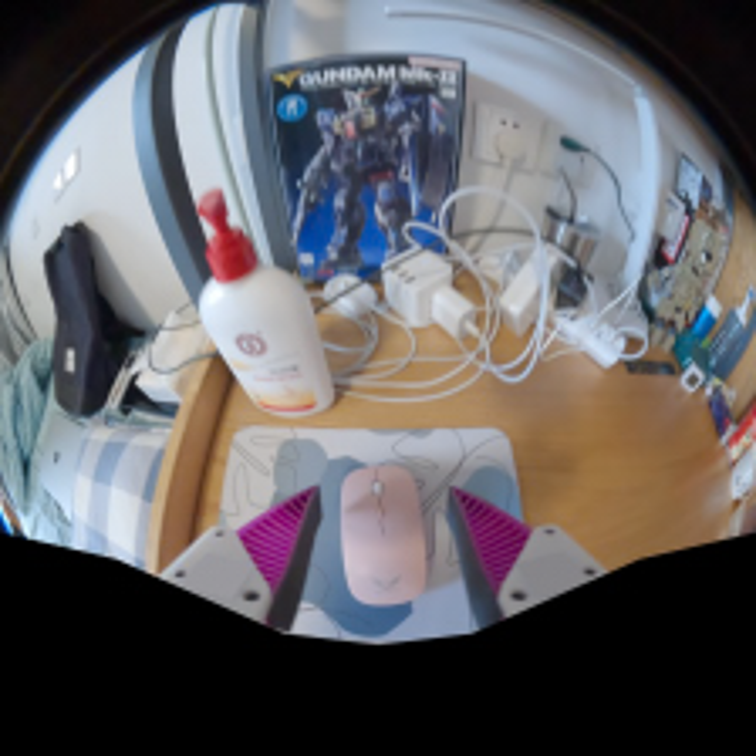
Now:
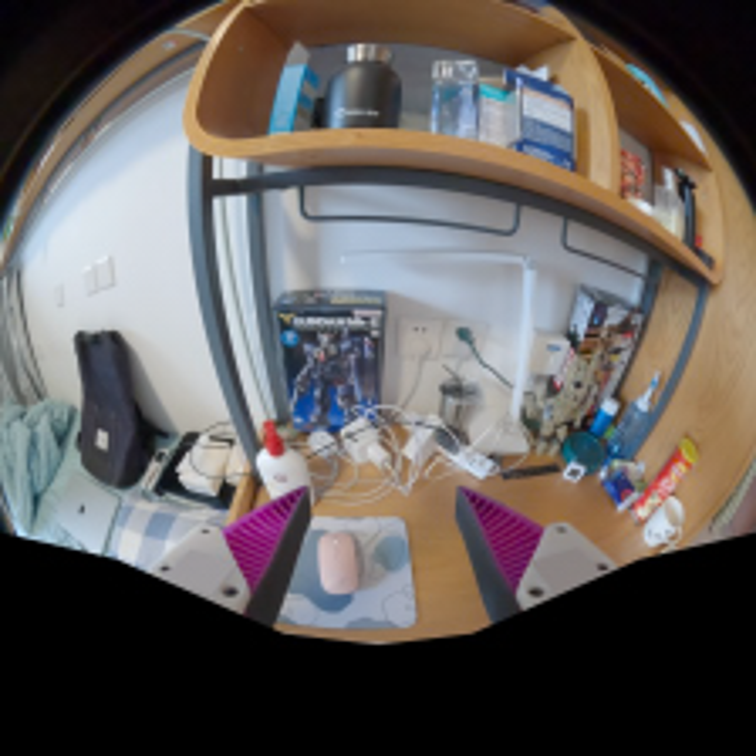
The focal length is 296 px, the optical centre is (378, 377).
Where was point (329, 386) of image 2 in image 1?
[361, 187]
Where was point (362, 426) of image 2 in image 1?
[423, 255]
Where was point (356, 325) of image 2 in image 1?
[414, 78]
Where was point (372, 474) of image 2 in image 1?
[442, 346]
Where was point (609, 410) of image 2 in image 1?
[713, 310]
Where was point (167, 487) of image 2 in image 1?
[133, 402]
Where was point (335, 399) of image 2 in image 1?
[373, 213]
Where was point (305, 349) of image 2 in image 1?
[319, 120]
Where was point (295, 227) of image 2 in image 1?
[309, 12]
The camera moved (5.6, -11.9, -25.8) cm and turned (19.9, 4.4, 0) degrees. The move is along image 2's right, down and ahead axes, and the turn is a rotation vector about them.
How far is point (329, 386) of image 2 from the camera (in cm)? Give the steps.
In image 1: (361, 187)
Lens distortion: too large to triangulate
Depth ≈ 57.7 cm
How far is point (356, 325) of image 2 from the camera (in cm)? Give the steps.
In image 1: (414, 78)
Lens distortion: too large to triangulate
Depth ≈ 50.2 cm
